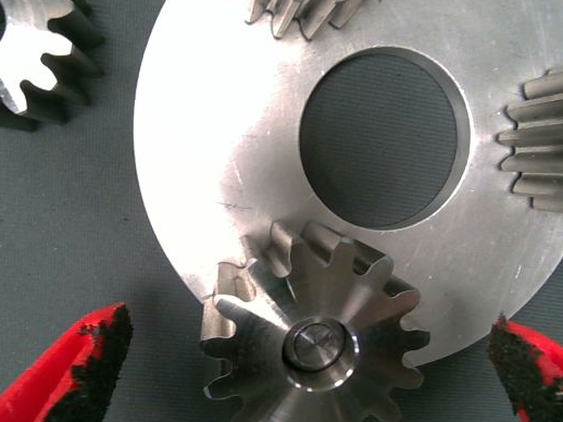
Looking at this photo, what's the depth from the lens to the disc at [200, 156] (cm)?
11 centimetres
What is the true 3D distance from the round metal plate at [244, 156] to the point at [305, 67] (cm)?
3 centimetres
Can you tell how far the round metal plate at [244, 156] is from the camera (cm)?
11 centimetres
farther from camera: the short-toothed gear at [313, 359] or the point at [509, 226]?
The point at [509, 226]
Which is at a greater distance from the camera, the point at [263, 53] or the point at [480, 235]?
The point at [480, 235]
